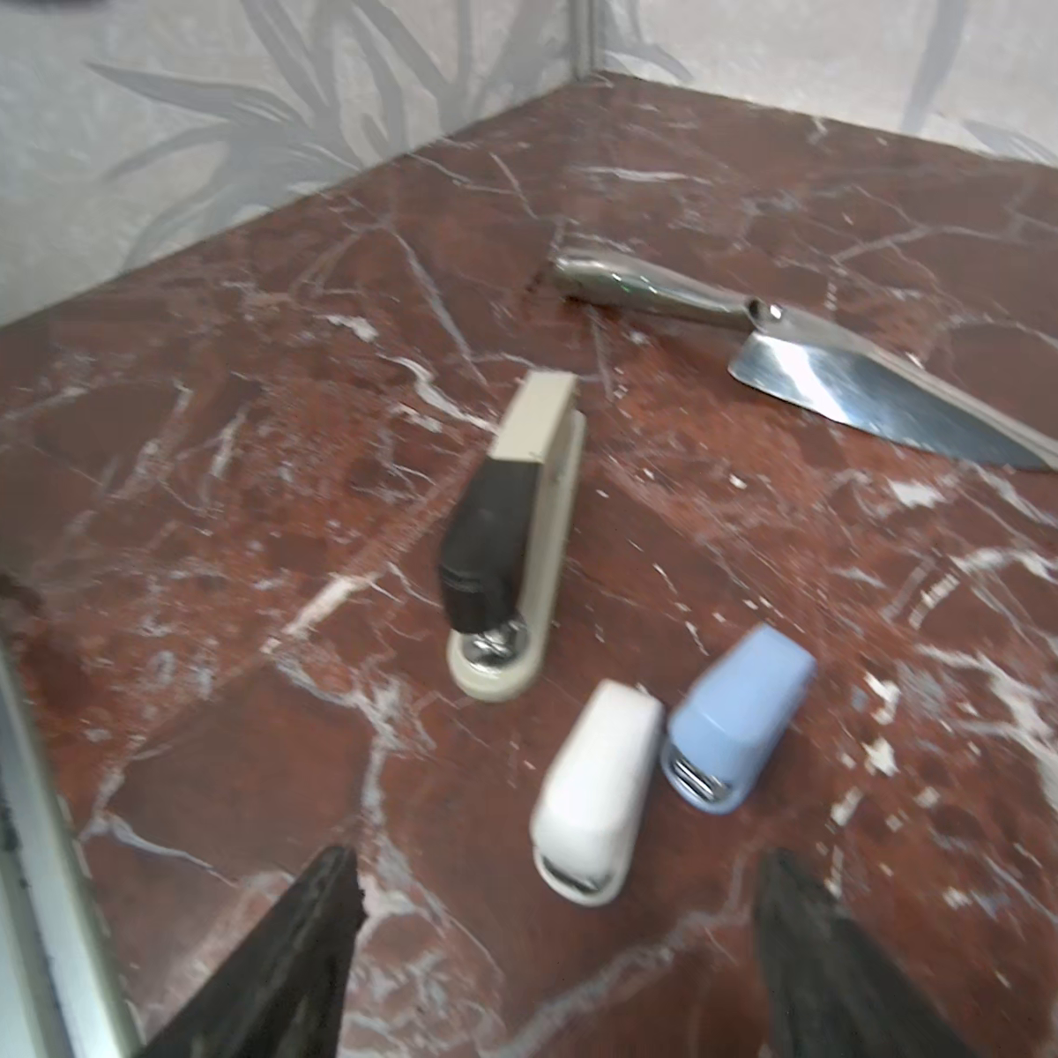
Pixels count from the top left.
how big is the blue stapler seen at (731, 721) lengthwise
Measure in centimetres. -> 6.1 centimetres
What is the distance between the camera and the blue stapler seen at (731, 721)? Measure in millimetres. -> 180 millimetres
